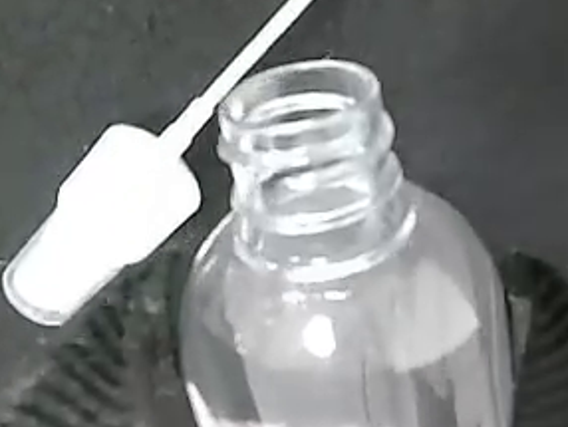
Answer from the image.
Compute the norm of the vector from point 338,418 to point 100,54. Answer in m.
approximately 0.097 m
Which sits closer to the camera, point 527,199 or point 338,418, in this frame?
point 338,418
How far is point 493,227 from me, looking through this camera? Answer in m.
approximately 0.189 m
